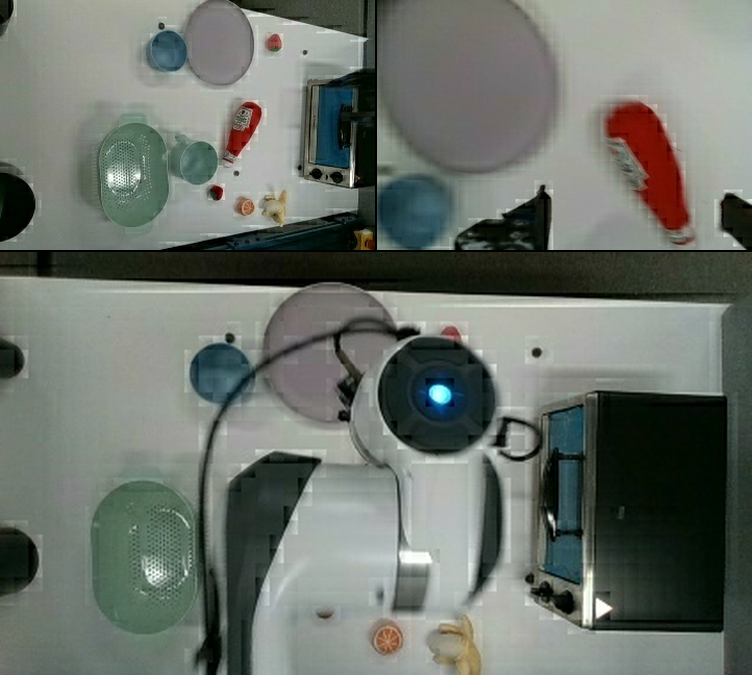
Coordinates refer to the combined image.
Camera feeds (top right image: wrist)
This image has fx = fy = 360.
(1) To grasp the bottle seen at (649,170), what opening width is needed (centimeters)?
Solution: Approximately 6.0 cm.
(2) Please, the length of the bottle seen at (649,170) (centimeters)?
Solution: Approximately 19.0 cm.
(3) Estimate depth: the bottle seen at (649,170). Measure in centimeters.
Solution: Approximately 43.7 cm.
